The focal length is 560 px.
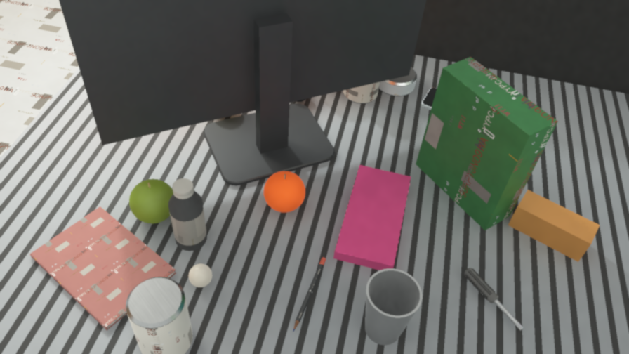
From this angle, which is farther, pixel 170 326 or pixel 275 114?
pixel 275 114

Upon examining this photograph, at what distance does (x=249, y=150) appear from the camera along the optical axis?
1048 millimetres

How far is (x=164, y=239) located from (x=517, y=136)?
57.3 cm

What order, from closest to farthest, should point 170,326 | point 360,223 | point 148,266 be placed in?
point 170,326, point 148,266, point 360,223

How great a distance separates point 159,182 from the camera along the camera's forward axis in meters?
0.91

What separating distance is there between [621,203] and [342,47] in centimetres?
58.8

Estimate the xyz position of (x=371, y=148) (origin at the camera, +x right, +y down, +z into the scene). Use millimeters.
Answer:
(111, -55, 1087)

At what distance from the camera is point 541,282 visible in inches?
35.48

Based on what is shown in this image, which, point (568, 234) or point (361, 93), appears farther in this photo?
point (361, 93)

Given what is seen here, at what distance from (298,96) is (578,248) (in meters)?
0.54

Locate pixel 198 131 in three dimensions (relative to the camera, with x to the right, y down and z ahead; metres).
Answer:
(-0.226, -0.088, 1.088)

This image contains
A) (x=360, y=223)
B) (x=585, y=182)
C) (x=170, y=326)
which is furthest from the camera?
(x=585, y=182)

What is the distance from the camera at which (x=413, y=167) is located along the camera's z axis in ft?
3.47

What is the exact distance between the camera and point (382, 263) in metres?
0.88

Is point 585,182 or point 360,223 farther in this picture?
point 585,182

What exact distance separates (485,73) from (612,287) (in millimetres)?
402

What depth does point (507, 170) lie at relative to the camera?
0.86 metres

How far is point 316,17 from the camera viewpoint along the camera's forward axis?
0.91 m

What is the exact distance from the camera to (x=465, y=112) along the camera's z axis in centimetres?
89.4

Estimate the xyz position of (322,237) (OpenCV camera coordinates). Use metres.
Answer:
(0.014, 0.100, 0.935)

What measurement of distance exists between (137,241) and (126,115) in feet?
0.66

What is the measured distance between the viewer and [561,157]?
1103 mm

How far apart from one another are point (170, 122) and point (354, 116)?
388 millimetres
